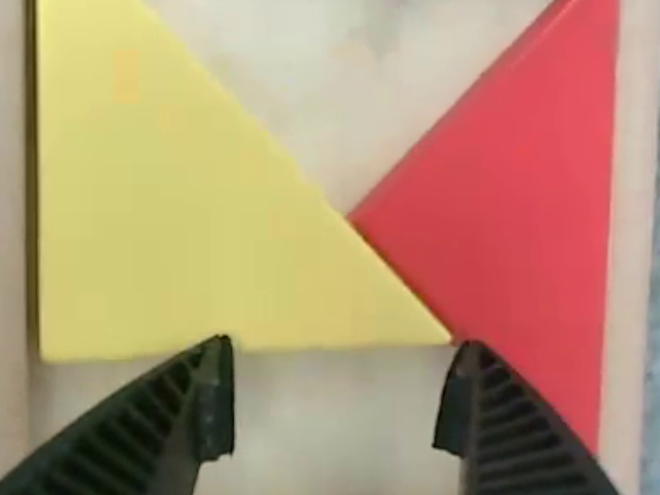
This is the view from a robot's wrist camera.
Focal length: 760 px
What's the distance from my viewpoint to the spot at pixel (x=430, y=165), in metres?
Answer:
0.139 metres.
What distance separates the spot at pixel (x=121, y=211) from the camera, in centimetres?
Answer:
12.2 centimetres.
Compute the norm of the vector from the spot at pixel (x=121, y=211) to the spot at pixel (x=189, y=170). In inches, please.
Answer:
0.5 inches.
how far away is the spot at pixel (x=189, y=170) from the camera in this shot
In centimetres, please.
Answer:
12.4 centimetres.
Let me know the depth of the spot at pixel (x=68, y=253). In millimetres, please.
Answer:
120 millimetres.
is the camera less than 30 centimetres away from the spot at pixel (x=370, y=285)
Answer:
Yes.
